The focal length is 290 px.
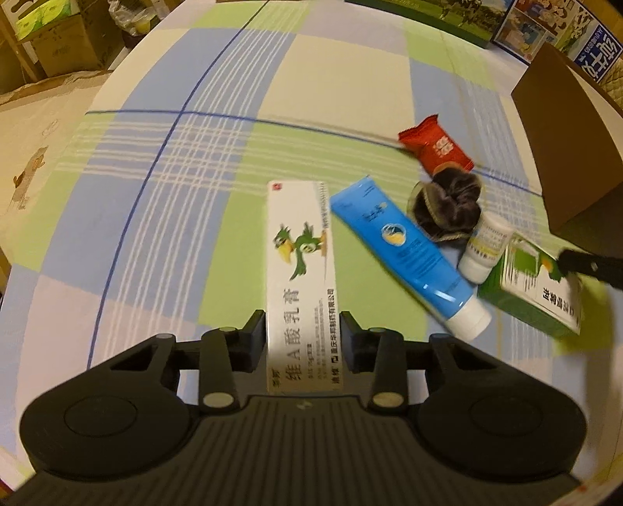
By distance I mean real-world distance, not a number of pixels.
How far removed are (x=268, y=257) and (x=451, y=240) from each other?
0.143 metres

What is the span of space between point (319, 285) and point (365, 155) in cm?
13.2

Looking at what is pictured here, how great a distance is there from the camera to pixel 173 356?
83 millimetres

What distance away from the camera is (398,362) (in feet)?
0.256

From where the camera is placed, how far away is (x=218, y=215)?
196 mm

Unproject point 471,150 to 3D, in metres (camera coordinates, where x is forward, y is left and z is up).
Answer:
(0.249, -0.169, 0.100)

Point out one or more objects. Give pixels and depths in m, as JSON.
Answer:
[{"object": "table", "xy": [163, 164], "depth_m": 0.207}]

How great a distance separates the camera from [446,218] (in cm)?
17.9

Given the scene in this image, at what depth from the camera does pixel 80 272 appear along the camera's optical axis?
0.167 metres

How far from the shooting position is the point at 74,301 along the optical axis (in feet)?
0.519

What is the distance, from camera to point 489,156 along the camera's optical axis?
25.0 centimetres

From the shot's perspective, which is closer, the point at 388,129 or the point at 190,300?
the point at 190,300

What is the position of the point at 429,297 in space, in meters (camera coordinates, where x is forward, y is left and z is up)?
(0.170, -0.078, -0.031)

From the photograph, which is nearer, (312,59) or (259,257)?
(259,257)

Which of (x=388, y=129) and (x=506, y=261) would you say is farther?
(x=388, y=129)

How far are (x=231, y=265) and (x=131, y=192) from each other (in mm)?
104

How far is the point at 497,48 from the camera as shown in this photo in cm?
38.2

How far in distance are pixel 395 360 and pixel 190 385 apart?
0.126 meters
